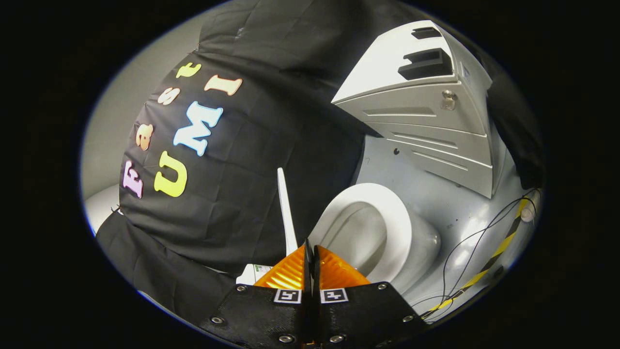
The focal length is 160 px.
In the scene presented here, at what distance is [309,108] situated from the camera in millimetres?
1048

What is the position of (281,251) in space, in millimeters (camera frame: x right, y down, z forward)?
(-240, 580, 1020)

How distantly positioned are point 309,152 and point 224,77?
97.8cm

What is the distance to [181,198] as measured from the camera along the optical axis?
0.786 metres

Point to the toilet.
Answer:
(426, 242)

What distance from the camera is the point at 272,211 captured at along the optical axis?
99.6 centimetres

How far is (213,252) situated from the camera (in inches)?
33.39

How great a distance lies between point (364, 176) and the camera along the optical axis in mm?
1068

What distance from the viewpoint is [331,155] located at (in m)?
1.118

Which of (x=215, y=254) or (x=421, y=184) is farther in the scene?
(x=215, y=254)

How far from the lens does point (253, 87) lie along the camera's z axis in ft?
2.935

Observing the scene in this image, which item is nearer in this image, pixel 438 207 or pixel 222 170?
pixel 438 207

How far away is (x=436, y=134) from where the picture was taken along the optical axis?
239mm

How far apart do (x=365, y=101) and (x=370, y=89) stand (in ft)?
0.217

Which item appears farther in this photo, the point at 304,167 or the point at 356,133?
the point at 356,133

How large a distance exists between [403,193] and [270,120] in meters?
0.956

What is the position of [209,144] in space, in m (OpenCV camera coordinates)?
(-0.678, -0.267, 0.840)

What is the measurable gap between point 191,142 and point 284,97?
0.746 m

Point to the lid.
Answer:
(286, 213)
